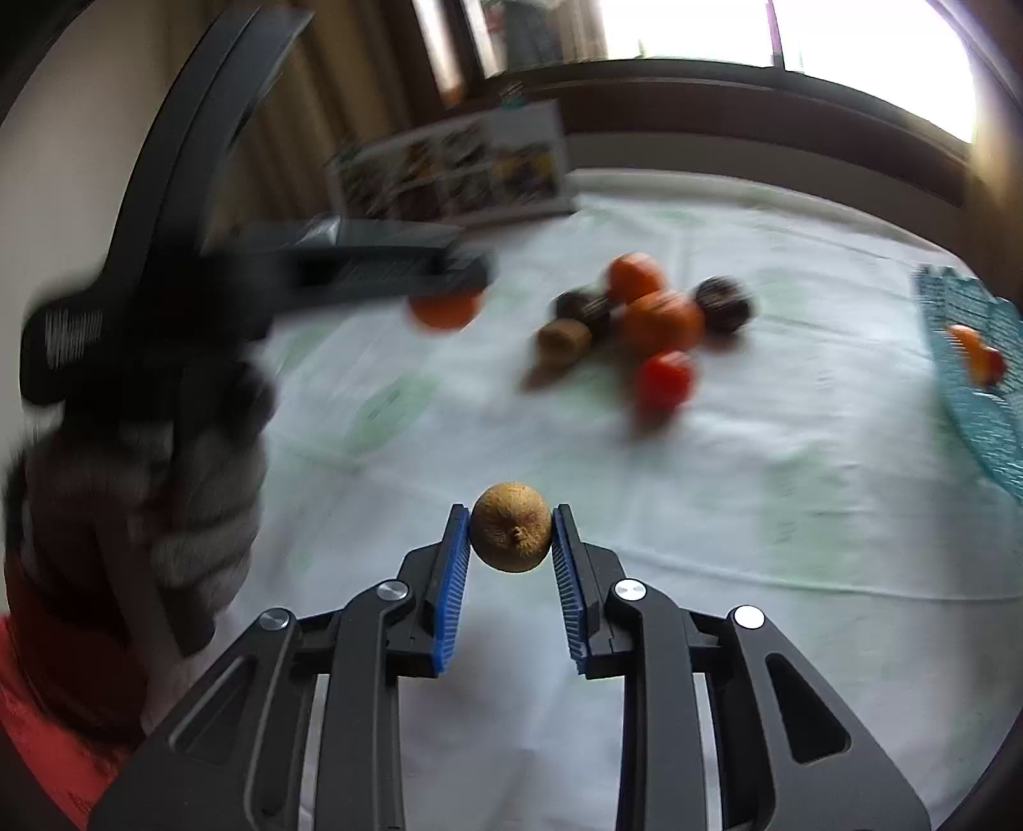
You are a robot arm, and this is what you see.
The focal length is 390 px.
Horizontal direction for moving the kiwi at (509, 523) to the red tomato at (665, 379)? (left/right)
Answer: right
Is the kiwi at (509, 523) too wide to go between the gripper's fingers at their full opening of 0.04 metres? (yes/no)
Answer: no
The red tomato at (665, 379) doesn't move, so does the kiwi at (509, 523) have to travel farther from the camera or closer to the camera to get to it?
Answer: farther
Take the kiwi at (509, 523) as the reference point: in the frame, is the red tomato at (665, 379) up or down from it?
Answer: up
